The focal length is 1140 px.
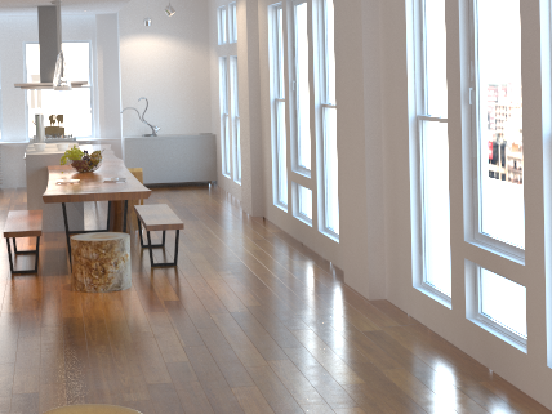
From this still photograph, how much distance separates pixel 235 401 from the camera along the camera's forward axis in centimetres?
592

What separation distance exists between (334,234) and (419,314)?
2458 millimetres

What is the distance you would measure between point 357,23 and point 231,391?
3207 millimetres

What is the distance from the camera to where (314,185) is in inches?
409

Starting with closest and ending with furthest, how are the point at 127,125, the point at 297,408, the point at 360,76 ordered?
the point at 297,408
the point at 360,76
the point at 127,125

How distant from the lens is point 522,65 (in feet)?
18.9

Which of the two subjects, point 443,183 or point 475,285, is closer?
point 475,285

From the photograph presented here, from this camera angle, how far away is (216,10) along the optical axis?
619 inches

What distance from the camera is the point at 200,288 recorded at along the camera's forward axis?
888 centimetres

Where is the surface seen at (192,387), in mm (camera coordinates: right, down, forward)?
(-447, 957, 6180)

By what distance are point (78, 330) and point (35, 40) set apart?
9850 millimetres

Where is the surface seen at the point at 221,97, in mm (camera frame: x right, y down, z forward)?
(-757, -1515, 15745)

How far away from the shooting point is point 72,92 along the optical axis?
16848mm

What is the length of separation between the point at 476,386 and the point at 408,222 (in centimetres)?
180

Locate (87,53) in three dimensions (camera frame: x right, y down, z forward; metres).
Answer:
(-2.83, -2.29, 16.86)

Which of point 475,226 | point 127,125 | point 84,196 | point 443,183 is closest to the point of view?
point 475,226

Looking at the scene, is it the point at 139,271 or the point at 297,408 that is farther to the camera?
the point at 139,271

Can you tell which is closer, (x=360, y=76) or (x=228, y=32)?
(x=360, y=76)

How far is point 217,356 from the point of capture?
6818 millimetres

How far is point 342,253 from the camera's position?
952 centimetres

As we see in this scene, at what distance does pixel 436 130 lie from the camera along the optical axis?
7.31 meters

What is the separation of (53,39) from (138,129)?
2751 mm

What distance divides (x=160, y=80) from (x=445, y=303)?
994 centimetres
